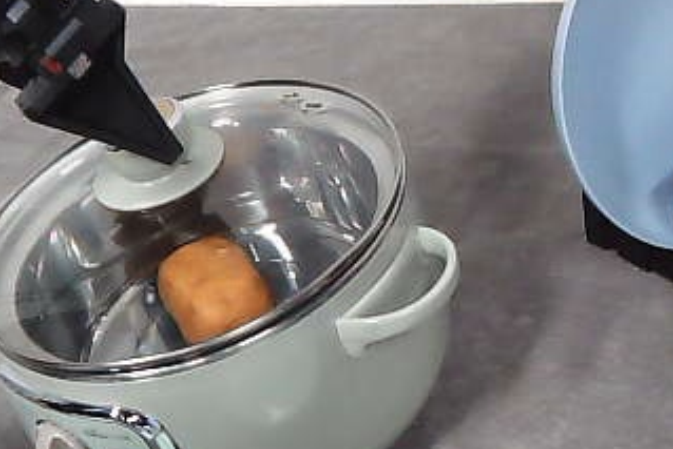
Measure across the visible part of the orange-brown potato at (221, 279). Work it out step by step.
Real size ≈ 5.4 cm
Opposite edges: (168, 307), (251, 265)
Size in the image = √((251 - 168)² + (307 - 265)²) = 93 px
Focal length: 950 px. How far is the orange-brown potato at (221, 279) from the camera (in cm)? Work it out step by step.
Distance = focal length · real size / size in the image = 950 · 5.4 / 93 = 55.2 cm
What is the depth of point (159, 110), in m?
0.47
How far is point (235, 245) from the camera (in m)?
0.55
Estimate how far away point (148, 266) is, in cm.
58.6
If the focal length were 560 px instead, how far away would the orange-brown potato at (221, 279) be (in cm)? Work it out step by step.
Distance = focal length · real size / size in the image = 560 · 5.4 / 93 = 32.5 cm
